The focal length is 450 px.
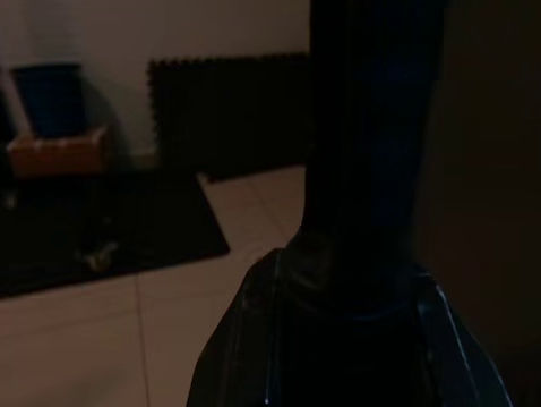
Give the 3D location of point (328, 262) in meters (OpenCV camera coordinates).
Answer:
(0.009, 0.009, 0.068)

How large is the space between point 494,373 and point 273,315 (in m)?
0.03

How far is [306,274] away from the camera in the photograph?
0.07m

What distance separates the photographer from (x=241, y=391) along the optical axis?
0.202 ft

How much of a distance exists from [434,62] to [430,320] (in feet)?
0.12

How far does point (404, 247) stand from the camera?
2.56 inches

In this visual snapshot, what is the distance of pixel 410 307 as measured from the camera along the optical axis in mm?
70

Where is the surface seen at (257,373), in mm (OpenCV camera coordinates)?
(-2, 24, 64)

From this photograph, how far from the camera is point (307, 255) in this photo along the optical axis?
71 millimetres

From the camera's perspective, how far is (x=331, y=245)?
0.07 meters

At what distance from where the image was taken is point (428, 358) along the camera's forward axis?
2.52 inches

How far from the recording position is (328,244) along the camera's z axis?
67 mm

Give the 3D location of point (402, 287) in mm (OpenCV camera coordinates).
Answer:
(20, 13, 68)

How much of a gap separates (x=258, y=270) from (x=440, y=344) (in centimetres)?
3.3

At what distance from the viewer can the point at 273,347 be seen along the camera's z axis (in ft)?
0.22

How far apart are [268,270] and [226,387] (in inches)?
0.91
